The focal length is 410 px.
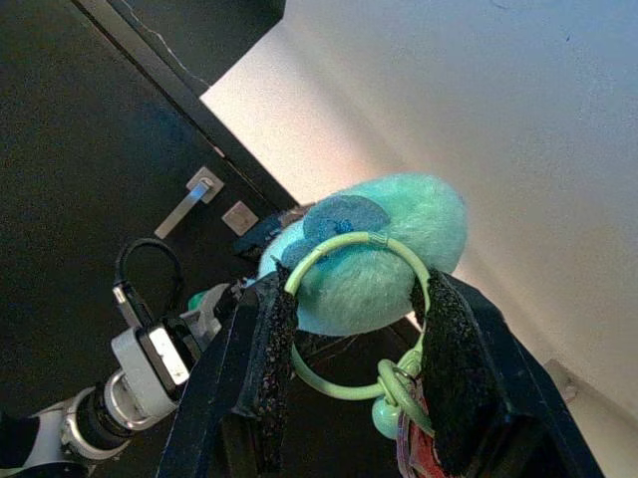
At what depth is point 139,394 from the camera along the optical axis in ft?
0.838

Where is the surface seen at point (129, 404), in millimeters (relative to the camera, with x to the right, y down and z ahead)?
(-131, 118, 277)

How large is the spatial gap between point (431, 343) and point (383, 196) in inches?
1.61

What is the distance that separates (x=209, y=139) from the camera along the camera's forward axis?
2.658ft

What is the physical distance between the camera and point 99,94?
775mm

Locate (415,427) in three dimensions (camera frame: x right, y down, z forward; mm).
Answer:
(26, 52, 107)

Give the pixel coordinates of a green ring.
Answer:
(344, 329)

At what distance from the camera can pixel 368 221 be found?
10.7cm

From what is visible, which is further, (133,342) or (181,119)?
(181,119)

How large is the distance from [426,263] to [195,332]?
0.635 ft

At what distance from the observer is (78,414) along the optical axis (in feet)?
0.972

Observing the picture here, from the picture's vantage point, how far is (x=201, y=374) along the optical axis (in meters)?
0.076

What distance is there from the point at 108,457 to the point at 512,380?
0.340 metres

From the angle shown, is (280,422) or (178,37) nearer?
(280,422)

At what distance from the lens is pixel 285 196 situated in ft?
2.771

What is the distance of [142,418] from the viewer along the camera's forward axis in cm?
27.5

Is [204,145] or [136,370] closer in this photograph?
[136,370]

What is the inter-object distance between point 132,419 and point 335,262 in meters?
0.250
